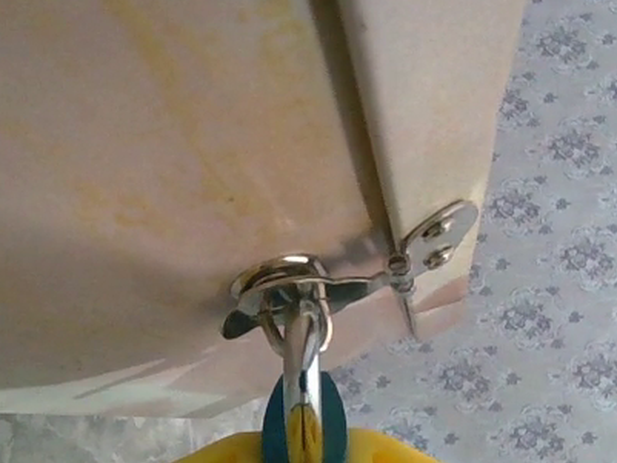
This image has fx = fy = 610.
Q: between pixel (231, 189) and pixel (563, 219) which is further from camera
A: Pixel (563, 219).
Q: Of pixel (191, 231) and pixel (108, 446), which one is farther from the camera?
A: Pixel (108, 446).
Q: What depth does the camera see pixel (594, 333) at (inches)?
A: Approximately 23.5 inches.
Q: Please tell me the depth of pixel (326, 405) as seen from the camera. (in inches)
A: Approximately 3.2 inches.
